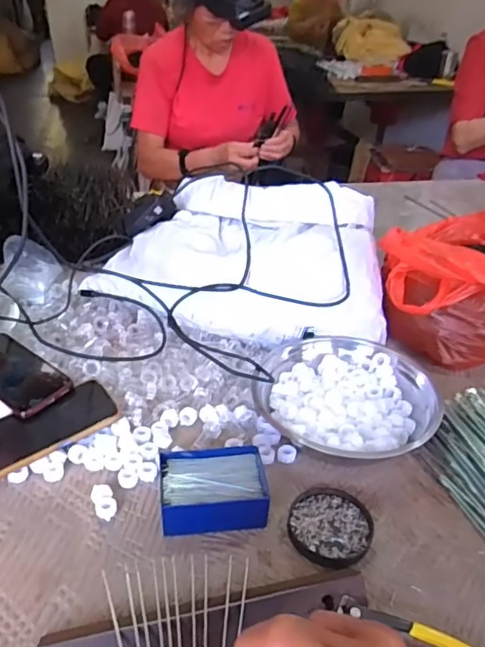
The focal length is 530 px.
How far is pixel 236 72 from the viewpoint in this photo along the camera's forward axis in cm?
159.7

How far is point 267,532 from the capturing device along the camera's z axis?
0.53m

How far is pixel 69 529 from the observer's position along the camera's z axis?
0.53 metres

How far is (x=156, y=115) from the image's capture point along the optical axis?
156.3cm

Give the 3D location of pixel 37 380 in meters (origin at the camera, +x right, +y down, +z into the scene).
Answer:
(-0.260, 0.073, 0.658)

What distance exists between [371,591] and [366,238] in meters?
0.52

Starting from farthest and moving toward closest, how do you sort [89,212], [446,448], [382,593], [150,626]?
[89,212] > [446,448] > [382,593] > [150,626]

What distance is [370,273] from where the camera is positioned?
2.604ft

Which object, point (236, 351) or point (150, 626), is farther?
point (236, 351)

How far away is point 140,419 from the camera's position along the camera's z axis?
64.8cm

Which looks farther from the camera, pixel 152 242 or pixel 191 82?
pixel 191 82

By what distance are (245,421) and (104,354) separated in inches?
9.48

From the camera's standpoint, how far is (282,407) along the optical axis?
0.65m

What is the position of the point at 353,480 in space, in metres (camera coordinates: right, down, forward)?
(0.128, 0.183, 0.605)

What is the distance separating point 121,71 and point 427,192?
67.02 inches

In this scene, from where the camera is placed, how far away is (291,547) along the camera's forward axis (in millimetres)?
519

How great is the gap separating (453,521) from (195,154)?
3.964 ft

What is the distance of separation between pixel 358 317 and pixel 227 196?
0.30m

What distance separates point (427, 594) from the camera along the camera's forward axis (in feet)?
1.60

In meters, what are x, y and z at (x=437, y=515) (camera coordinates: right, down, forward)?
(0.211, 0.210, 0.569)

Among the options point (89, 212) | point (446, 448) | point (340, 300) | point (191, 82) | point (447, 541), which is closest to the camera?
point (447, 541)

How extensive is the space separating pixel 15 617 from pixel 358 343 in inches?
19.09

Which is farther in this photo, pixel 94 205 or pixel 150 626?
pixel 94 205
